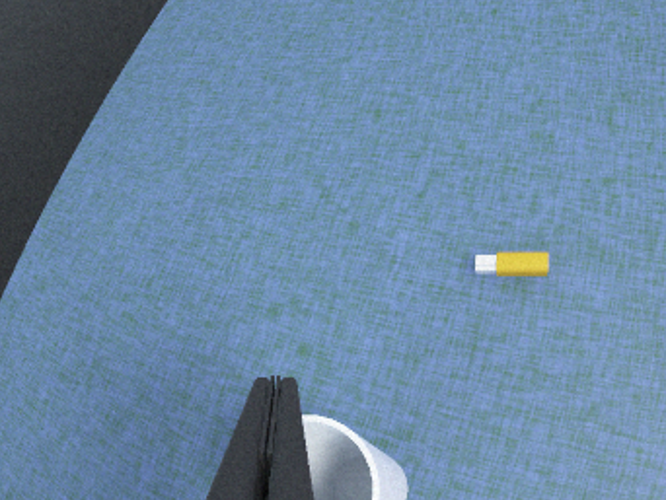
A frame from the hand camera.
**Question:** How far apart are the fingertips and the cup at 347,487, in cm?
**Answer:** I estimate 22.1cm.

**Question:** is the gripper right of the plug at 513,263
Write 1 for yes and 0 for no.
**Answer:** 0

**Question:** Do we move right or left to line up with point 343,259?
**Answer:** Right!

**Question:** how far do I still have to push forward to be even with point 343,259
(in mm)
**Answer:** 265mm in the pointing direction.

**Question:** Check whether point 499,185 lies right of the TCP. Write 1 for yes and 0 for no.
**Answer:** 1

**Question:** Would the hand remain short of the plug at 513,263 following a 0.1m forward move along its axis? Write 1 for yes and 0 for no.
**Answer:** 1

